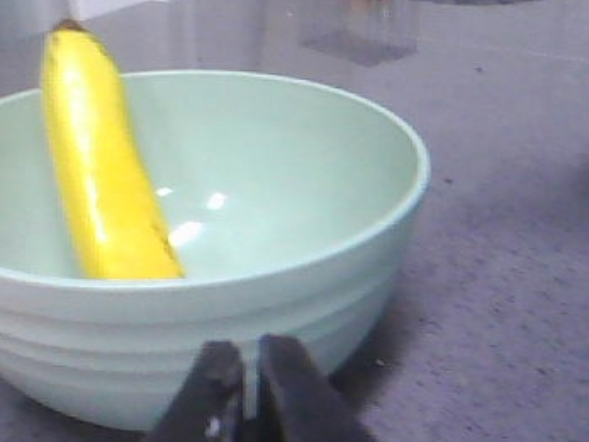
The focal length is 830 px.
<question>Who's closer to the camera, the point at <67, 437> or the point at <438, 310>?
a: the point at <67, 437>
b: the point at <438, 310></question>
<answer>a</answer>
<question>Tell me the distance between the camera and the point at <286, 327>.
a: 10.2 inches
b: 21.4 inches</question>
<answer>a</answer>
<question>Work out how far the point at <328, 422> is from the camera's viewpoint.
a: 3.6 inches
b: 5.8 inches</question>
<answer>a</answer>
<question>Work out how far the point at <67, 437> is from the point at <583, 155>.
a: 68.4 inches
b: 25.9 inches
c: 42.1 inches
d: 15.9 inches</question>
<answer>d</answer>
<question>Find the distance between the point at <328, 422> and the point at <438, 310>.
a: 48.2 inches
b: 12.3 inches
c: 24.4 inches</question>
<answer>b</answer>
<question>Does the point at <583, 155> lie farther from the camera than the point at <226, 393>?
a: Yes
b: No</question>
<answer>a</answer>
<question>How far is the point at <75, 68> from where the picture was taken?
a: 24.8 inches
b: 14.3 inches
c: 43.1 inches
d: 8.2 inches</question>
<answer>b</answer>
